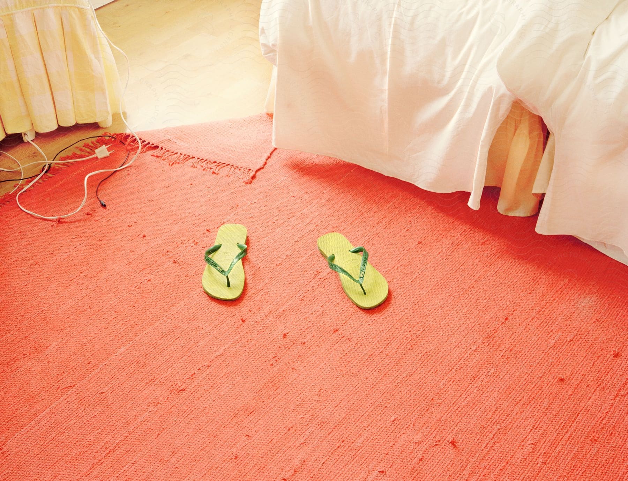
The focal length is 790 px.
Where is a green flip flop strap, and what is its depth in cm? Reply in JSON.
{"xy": [345, 272], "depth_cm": 178.8}
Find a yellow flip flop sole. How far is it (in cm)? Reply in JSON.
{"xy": [354, 270], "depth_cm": 184.1}
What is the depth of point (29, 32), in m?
2.044
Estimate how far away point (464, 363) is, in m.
1.684
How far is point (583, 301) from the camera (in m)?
1.781
